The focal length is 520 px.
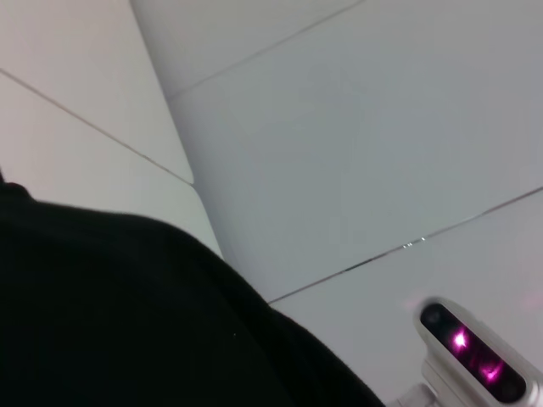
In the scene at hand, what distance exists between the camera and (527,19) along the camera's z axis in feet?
2.35

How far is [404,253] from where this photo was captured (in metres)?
0.73

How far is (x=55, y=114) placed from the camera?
447mm

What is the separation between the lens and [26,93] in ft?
1.36

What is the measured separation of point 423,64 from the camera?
0.75 meters

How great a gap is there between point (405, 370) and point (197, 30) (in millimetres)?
606

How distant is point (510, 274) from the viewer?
2.278 ft

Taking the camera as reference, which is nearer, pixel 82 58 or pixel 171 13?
pixel 82 58

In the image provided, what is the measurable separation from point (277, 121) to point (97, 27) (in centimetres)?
28.6

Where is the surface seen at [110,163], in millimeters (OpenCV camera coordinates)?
(-153, -43, 513)

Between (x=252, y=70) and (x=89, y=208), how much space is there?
0.46m

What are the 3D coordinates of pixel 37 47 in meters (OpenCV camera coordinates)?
(-0.204, -0.144, 0.468)

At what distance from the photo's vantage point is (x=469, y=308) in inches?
27.68

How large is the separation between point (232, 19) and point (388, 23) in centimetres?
24.3

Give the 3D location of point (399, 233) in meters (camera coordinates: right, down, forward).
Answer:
(0.189, 0.038, 0.735)

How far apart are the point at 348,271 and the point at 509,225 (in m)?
0.22

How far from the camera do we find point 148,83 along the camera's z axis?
0.76 meters

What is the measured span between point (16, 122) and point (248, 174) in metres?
0.45

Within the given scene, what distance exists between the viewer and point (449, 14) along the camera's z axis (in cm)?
74.4

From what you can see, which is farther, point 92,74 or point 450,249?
point 450,249
